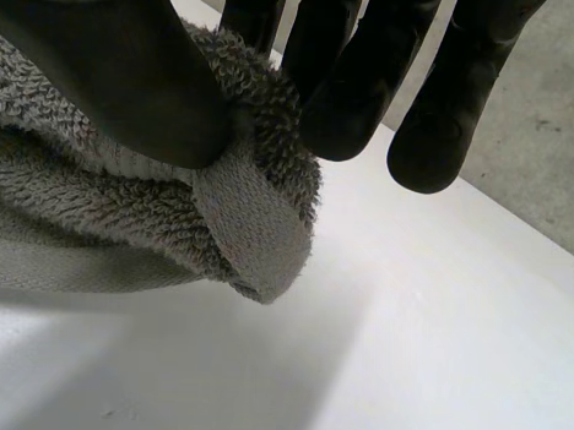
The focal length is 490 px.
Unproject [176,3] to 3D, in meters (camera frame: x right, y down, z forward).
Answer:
(-0.148, -0.283, 0.625)

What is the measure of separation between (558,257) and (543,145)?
0.133 m

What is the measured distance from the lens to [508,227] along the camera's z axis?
54.8 cm

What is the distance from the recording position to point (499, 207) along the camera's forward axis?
599 millimetres

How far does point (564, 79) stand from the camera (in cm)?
54.8

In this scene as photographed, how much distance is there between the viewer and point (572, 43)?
0.534 metres

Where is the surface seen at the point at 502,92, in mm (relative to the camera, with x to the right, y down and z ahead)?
(257, -147, 576)

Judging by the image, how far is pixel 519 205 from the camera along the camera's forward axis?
608mm

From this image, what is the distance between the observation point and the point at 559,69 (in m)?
0.546

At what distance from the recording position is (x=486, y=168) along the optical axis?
60.9 centimetres

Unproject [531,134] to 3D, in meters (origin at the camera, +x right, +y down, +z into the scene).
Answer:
(0.291, -0.097, 0.578)

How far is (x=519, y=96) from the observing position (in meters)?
0.570

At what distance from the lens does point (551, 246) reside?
575 mm

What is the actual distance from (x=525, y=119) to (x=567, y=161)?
0.068 meters
